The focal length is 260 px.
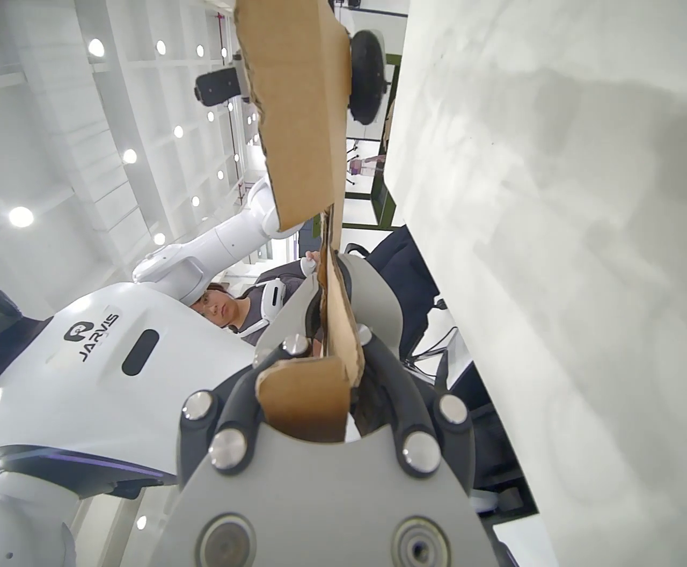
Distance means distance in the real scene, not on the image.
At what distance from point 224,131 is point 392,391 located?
8.006 m

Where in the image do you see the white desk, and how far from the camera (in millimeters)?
[537, 188], 180 millimeters

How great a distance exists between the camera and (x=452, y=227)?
0.311 m

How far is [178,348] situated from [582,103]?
0.495m

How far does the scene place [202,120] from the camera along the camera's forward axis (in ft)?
18.858

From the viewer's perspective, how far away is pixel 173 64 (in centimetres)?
467.5

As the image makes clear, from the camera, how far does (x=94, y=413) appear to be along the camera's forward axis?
0.273m

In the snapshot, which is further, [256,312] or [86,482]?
[256,312]

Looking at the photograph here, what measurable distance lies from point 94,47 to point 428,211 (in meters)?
5.859

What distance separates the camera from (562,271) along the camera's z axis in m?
0.159

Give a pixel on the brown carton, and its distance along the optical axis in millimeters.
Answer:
(301, 108), 75 millimeters

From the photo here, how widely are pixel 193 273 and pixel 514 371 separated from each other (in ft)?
1.884

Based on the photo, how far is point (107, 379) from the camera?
0.959 ft

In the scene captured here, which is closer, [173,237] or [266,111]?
[266,111]

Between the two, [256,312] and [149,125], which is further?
[149,125]

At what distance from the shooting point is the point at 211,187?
248.86 inches

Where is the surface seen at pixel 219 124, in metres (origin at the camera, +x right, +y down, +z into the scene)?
(-2.923, -3.725, 6.369)

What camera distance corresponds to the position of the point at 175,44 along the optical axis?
4.632 metres

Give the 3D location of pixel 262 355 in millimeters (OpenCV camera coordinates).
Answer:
(-24, 29, 86)
